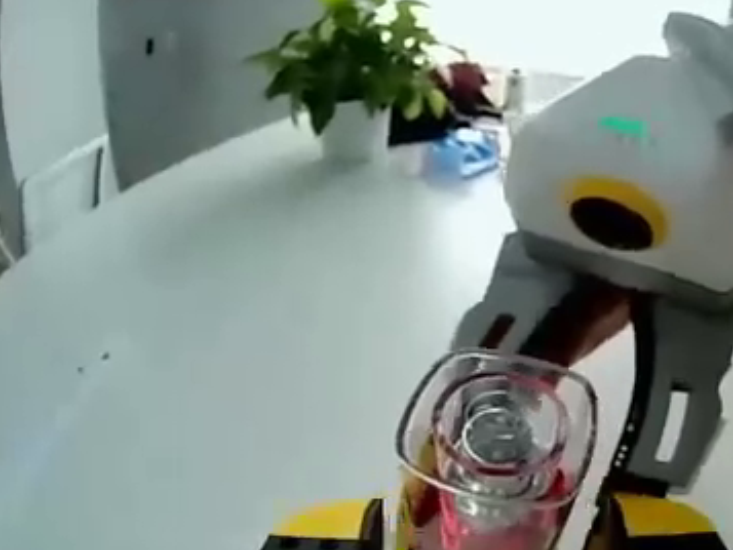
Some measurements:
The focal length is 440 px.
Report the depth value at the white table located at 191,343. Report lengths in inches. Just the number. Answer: 15
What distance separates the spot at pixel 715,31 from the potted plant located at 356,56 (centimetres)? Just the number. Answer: 75
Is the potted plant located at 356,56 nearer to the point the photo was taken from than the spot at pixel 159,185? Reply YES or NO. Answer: YES.
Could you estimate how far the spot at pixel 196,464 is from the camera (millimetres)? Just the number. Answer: 272
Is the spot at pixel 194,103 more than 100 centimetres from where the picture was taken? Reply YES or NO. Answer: YES.
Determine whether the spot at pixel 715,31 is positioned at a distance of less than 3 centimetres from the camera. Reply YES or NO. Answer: NO.
